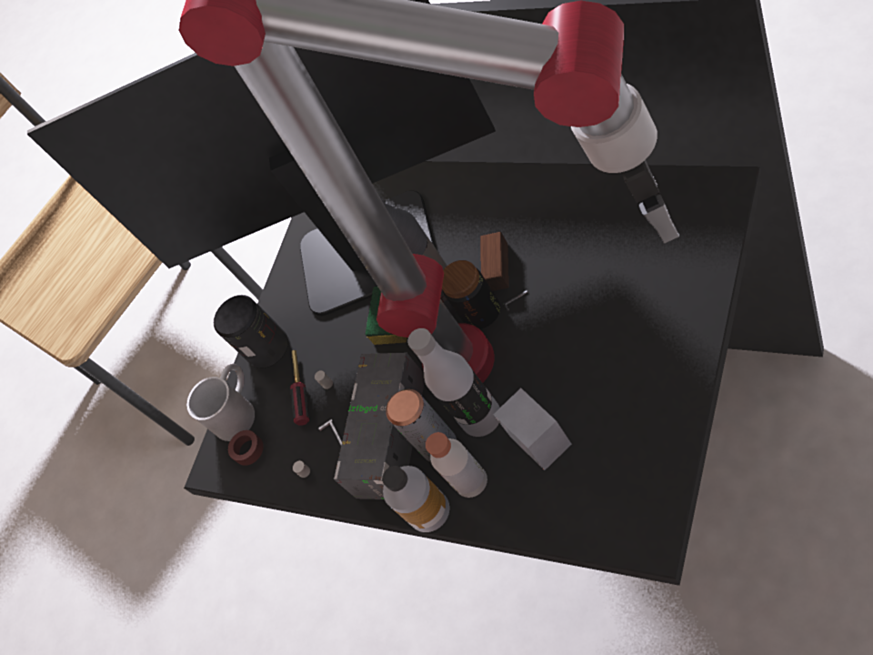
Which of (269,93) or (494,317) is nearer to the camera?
(269,93)

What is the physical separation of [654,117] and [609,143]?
68.9 cm

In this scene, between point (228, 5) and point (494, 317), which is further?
point (494, 317)

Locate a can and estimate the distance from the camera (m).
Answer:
(416, 419), 1.451 m

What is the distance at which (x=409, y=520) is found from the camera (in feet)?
4.859

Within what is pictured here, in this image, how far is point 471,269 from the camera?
1.568 meters

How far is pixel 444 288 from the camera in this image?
156.9 centimetres

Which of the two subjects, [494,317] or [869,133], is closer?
[494,317]

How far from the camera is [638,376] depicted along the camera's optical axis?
1511 millimetres

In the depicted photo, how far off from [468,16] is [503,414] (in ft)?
2.003

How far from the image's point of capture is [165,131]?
1497mm

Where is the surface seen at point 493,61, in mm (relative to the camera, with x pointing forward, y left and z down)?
(1005, -51, -238)

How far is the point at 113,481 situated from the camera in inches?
108.88

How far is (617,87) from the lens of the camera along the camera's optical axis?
0.997m

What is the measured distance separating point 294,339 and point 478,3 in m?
0.581

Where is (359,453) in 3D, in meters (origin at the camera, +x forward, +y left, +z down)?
(1.525, 0.104, 0.171)

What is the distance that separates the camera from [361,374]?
1.589 metres

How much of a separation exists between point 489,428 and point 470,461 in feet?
0.299
